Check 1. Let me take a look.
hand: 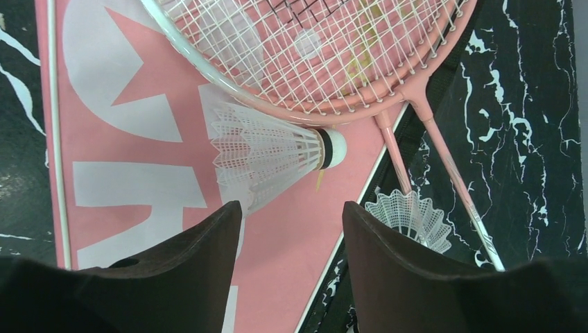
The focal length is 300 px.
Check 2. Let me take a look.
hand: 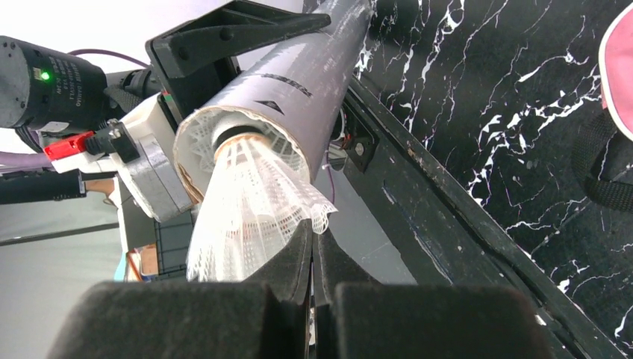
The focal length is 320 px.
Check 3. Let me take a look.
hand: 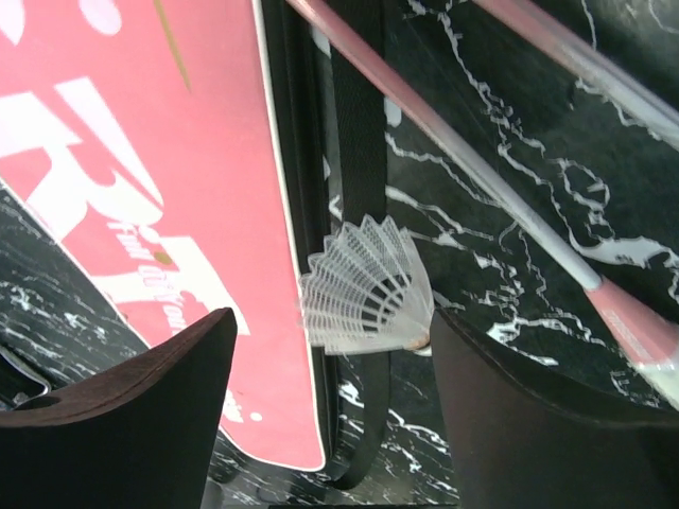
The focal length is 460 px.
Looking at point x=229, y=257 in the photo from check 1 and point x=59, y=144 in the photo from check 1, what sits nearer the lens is point x=229, y=257 in the photo from check 1.
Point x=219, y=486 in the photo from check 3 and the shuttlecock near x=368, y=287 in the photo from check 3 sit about 64 cm from each other.
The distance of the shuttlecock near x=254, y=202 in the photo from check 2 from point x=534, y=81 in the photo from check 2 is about 26 cm.
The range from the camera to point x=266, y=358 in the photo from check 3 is 31 cm.
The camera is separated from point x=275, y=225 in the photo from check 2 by 13 cm.
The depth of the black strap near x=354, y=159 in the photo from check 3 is 19 cm.
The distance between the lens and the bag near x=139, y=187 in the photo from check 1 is 18 cm.
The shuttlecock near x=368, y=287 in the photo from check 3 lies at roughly 21 cm from the camera.
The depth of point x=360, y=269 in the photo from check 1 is 11 cm.
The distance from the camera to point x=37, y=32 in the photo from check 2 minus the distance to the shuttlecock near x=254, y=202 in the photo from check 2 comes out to 42 cm.
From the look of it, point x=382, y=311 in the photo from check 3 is 21 cm from the camera.
